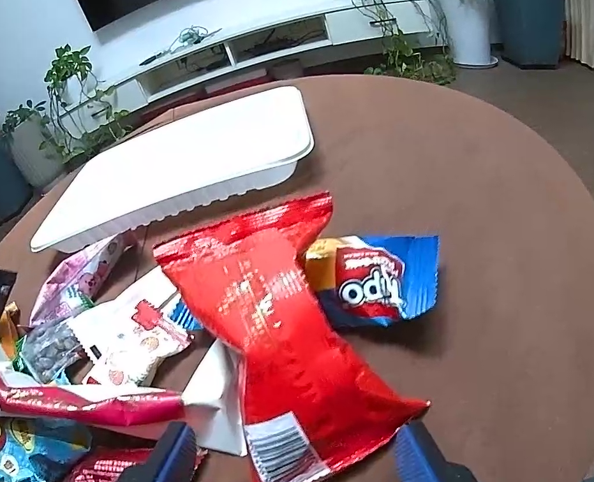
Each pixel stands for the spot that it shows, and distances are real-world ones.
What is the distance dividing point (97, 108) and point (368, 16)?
1.425 m

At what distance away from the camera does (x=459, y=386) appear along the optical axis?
15.0cm

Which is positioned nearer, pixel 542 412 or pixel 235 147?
pixel 542 412

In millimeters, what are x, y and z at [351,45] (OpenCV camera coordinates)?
(286, -1080, 1934)

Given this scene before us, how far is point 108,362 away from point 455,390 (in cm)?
18.4

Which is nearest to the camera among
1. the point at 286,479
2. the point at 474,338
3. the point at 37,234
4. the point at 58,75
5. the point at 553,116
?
the point at 286,479

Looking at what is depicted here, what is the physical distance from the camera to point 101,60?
6.134ft

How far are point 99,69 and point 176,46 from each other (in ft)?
1.557

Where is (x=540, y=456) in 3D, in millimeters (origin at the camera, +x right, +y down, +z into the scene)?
(98, 79, 115)

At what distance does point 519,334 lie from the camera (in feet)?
0.528

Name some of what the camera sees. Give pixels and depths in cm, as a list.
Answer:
- big red bag (285, 344): 12.8 cm

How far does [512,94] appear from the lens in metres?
1.457

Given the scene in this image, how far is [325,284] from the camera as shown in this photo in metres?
0.180

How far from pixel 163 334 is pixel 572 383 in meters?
0.212

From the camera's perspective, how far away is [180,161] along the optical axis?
409mm

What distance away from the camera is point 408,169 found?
0.951 ft

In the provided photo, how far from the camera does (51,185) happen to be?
6.563 feet

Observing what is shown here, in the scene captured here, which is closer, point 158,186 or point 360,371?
point 360,371
